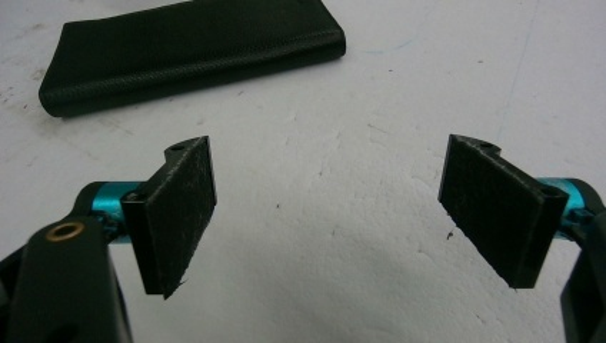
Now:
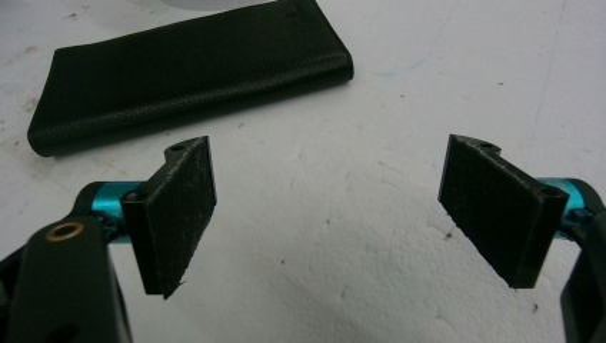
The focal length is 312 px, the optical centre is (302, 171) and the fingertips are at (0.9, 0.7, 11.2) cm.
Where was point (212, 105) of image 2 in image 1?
[214, 72]
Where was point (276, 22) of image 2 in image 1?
[275, 2]
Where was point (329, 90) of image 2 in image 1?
[323, 64]
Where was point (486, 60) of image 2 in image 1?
[468, 42]
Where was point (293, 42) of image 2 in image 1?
[291, 19]
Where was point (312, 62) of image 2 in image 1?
[308, 37]
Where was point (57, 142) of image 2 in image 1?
[67, 101]
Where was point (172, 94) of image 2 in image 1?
[177, 61]
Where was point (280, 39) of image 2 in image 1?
[279, 17]
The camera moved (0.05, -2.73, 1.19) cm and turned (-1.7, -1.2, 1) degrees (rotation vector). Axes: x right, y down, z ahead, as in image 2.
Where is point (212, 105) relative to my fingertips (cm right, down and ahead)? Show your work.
Match in image 1: (214, 72)
Lens distortion: small
Without the rotation = (214, 72) rotated by (1.7, 1.2, -1) degrees = (218, 64)
Parallax in y = 64 - 105 = -41 px
Pixels from centre = 64 - 171 = -107 px
Depth = (focal length * move down - pixels from centre * move ahead) / parallax = (312 * (-2.73) - (-107) * 1.19) / (-41) = (-851.76 - (-127.33)) / (-41) = -724.43 / (-41) = 17.7 cm
Right of the camera = (x - centre x) * depth / focal length = (212 - 302) * 17.7 / 312 = -5.1 cm
Down from the camera = (y - centre y) * depth / focal length = (105 - 171) * 17.7 / 312 = -3.7 cm
From the fingertips = (right, down, depth) - fingertips = (-5.1, -3.7, 17.7) - (0.9, 0.7, 11.2) = (-6.0, -4.4, 6.5) cm
Is that point where the fingertips would close? no
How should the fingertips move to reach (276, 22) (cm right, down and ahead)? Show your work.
Match in image 1: (275, 2)
Lens distortion: small
Without the rotation = (275, 2) rotated by (1.7, 1.2, -1) degrees = (278, -9)
Parallax in y = -9 - 22 = -31 px
Pixels from centre = -9 - 171 = -180 px
Depth = (focal length * move down - pixels from centre * move ahead) / parallax = (312 * (-2.73) - (-180) * 1.19) / (-31) = (-851.76 - (-214.2)) / (-31) = -637.56 / (-31) = 20.6 cm
Right of the camera = (x - centre x) * depth / focal length = (276 - 302) * 20.6 / 312 = -1.7 cm
Down from the camera = (y - centre y) * depth / focal length = (22 - 171) * 20.6 / 312 = -9.8 cm
From the fingertips = (right, down, depth) - fingertips = (-1.7, -9.8, 20.6) - (0.9, 0.7, 11.2) = (-2.6, -10.5, 9.4) cm
Is that point where the fingertips would close? no
